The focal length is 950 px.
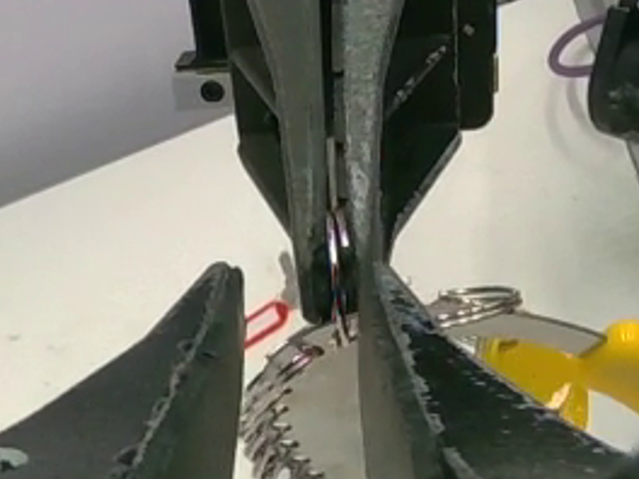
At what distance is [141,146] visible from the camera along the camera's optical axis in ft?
3.004

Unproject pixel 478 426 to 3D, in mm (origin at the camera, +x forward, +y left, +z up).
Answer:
(85, -14, -16)

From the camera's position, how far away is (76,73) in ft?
2.765

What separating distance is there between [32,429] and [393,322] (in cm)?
4.7

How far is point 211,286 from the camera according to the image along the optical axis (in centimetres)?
13.2

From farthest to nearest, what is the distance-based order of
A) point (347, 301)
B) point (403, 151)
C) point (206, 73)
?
1. point (206, 73)
2. point (403, 151)
3. point (347, 301)

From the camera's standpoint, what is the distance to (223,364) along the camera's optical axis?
11.2 cm

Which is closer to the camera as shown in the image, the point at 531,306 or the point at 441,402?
the point at 441,402

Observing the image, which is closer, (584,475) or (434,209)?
(584,475)

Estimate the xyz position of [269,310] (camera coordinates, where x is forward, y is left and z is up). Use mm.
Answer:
(665, 35, -49)

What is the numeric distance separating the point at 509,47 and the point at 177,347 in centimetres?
64.2

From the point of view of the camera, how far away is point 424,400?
92 millimetres

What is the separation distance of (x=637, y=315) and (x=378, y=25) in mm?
412

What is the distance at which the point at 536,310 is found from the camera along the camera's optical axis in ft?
1.865

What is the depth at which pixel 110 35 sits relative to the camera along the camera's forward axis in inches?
31.92

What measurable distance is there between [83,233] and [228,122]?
0.158 m

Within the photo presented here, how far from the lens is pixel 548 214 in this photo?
1.983 feet

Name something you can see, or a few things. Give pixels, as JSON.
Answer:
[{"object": "coil", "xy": [277, 458]}]
